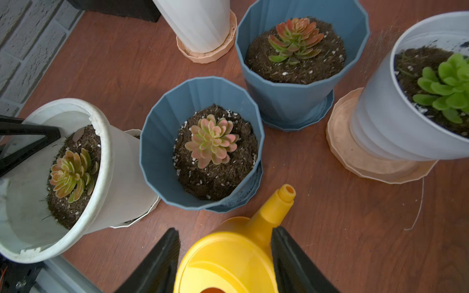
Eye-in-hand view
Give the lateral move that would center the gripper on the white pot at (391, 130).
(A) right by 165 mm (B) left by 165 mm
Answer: A
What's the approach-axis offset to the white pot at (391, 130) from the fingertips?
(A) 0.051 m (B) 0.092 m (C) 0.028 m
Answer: B
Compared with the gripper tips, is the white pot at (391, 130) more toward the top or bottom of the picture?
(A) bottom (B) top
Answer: B
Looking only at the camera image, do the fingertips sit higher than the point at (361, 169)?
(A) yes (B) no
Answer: B
